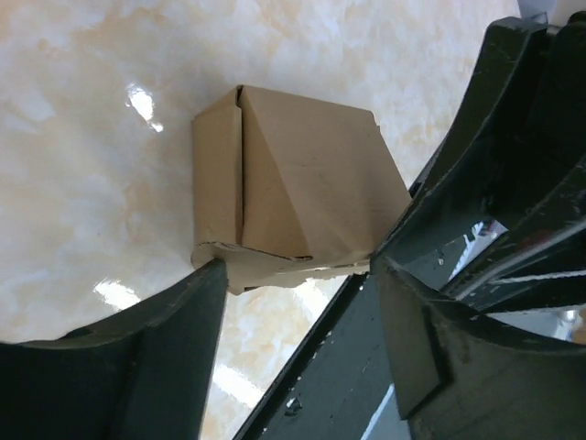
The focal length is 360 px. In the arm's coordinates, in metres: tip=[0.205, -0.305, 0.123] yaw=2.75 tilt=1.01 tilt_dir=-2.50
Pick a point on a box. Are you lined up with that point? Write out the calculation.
Box: pixel (299, 188)
Where the gripper would land, going straight down: (299, 266)
Error right in the picture ≈ 0.010 m
Error up in the picture ≈ 0.032 m
Picture right, in the arm's axes = (cos(yaw), sin(yaw)) = (cos(2.75), sin(2.75)) = (-0.924, 0.382)
Picture up, in the arm's axes = (-sin(yaw), cos(yaw)) = (-0.382, -0.924)
Move = error right × picture right + error up × picture up = 0.010 × (-0.924, 0.382) + 0.032 × (-0.382, -0.924) = (-0.021, -0.026) m
Target = tip + move = (0.205, -0.305) + (-0.021, -0.026) = (0.184, -0.331) m
Distance to move = √((-0.021)² + (-0.026)²) = 0.033 m
Lined up (within 0.02 m)? 0.033 ≥ 0.02, so no
